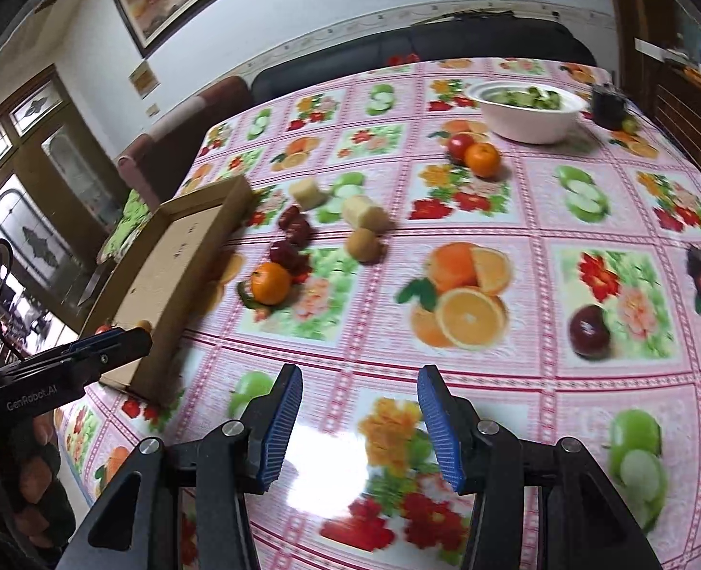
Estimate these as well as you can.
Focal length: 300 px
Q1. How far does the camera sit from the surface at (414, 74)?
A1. 40.9 cm

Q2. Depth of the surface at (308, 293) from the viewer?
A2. 23.7 cm

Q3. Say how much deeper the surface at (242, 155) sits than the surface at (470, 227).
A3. 26.2 cm

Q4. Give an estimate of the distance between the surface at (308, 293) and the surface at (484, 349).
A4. 14.0 cm

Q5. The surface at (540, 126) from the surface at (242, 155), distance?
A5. 47.7 cm

